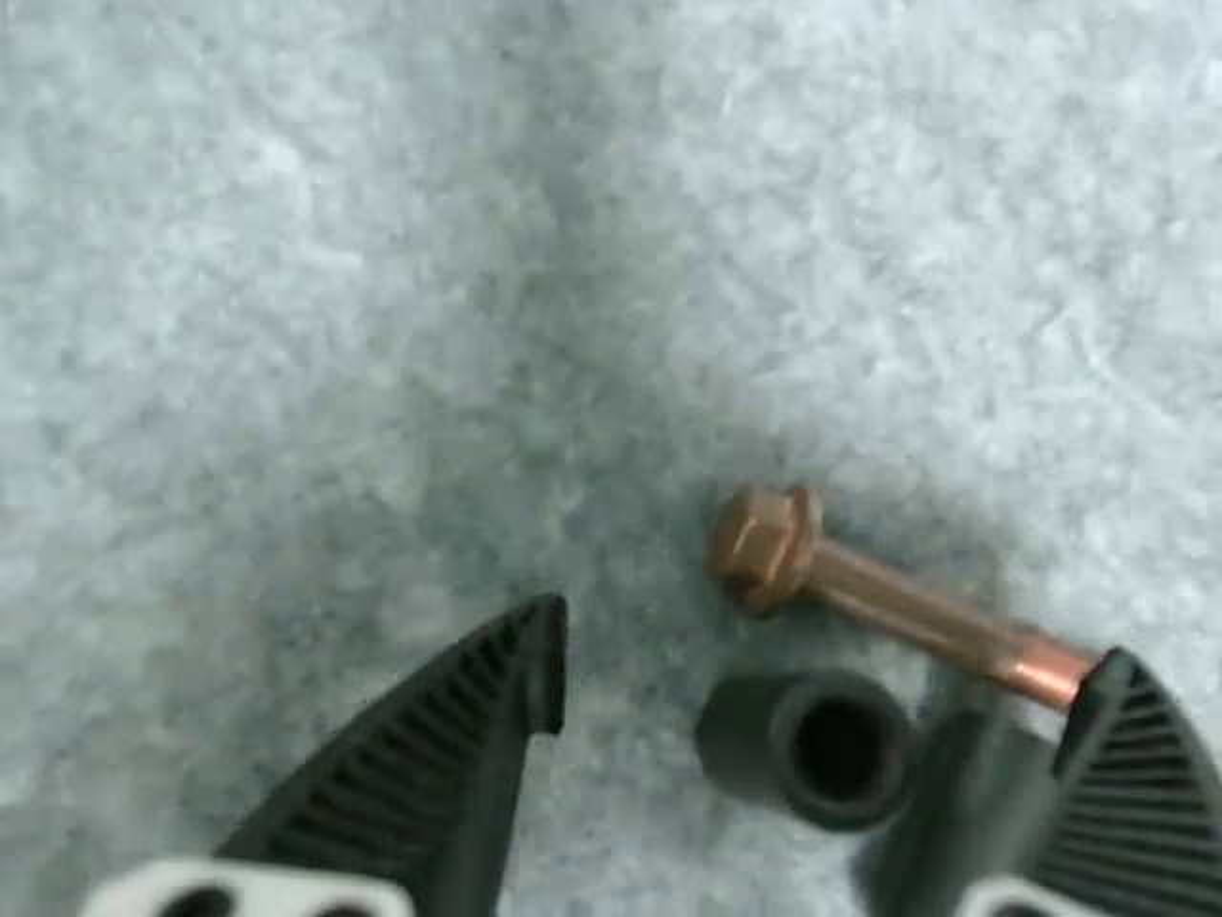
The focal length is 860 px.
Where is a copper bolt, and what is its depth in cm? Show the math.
Pixel: (774, 554)
Endpoints: (720, 515), (1013, 691)
Apparent size = sqrt((1013 - 720)^2 + (691 - 515)^2) = 342 px
True size: about 5.1 cm
Distance = focal length * true size / apparent size = 860 * 5.1 / 342 = 12.8 cm
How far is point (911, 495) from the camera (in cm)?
14.0
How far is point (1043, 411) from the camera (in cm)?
14.9
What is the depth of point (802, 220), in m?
0.150
